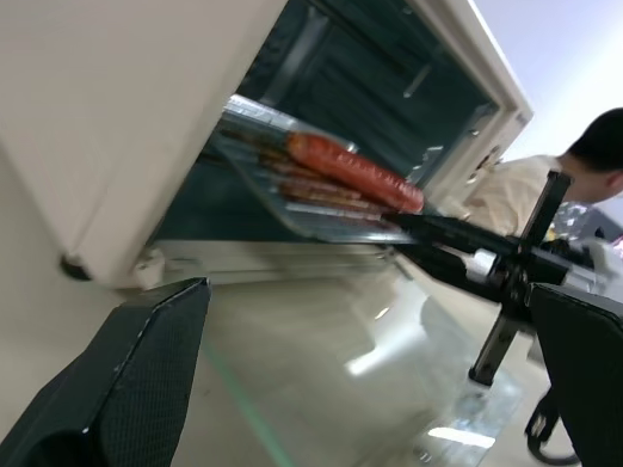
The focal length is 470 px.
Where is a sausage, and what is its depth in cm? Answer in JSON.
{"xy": [314, 151], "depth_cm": 24.3}
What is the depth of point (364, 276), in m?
0.403
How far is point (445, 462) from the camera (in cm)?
25.5
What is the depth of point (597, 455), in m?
0.074
